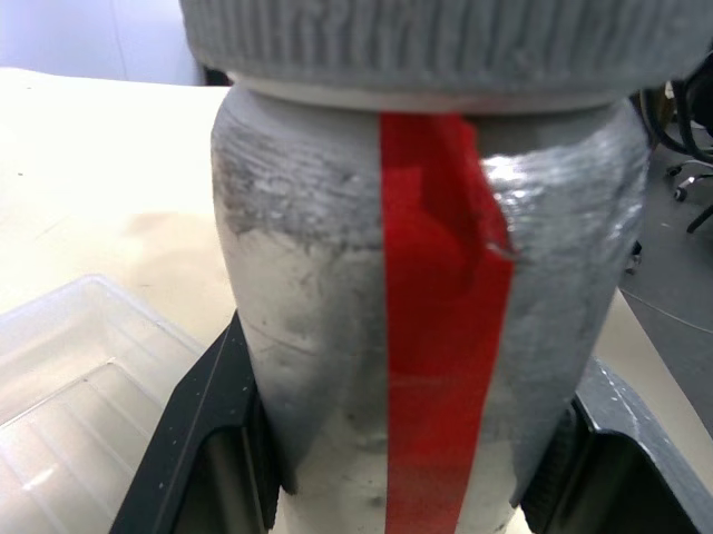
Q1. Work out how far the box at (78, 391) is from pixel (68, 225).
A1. 18.5 cm

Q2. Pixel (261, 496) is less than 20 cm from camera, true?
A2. yes

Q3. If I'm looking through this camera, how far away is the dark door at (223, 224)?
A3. not in view

